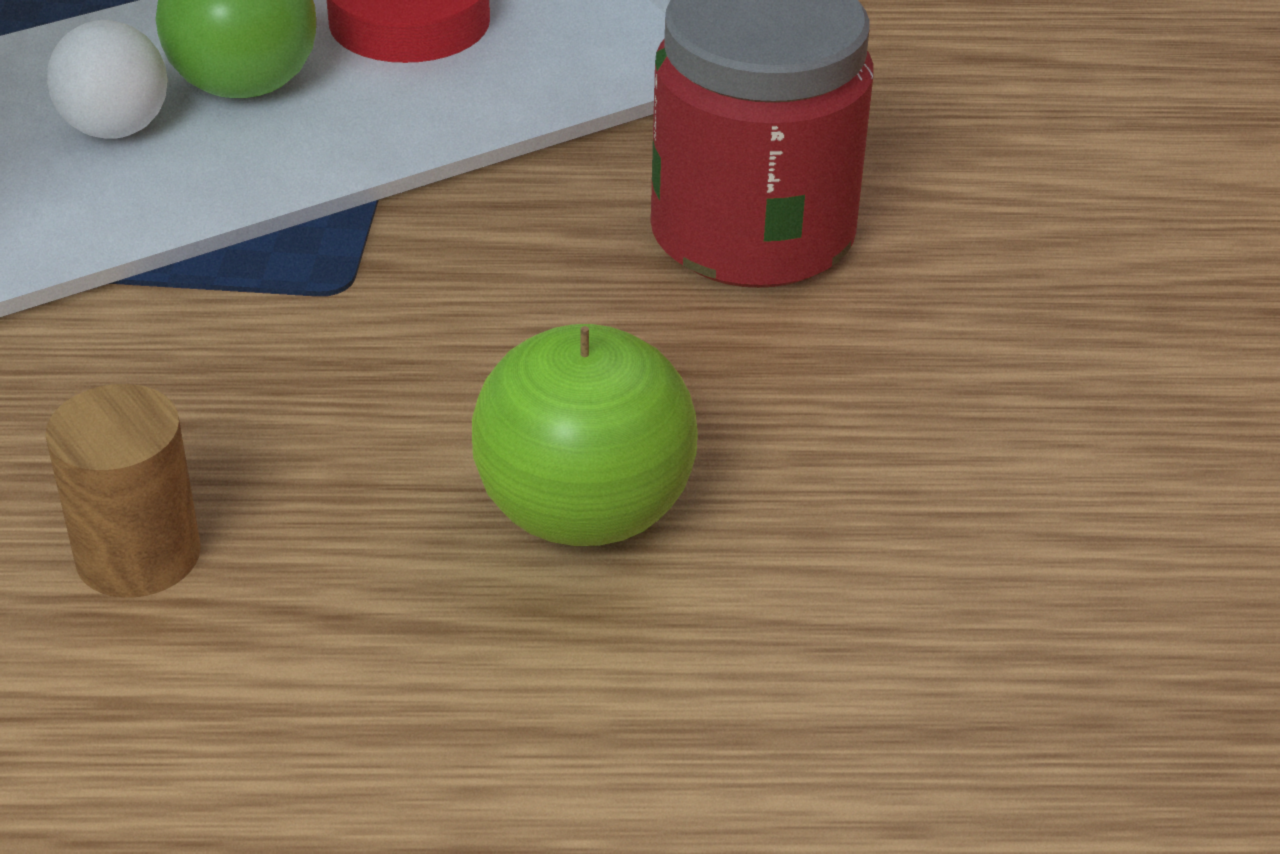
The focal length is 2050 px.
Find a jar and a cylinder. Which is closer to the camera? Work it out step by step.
Jar: pixel (760, 136), depth ≈ 71.1 cm
Cylinder: pixel (124, 489), depth ≈ 60.8 cm
Depths: 60.8 < 71.1
Closer to the camera: cylinder
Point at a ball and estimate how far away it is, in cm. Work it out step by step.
Position in the image: (107, 79)
Opposite edges: (64, 36), (149, 122)
Span in pixels = √((149 - 64)² + (122 - 36)²) = 121 px
Actual span ≈ 4.5 cm
Depth = focal length · actual span / span in pixels = 2050 · 4.5 / 121 = 76.2 cm
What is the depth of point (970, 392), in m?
0.719
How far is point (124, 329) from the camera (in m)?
0.736
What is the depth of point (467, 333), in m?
0.738
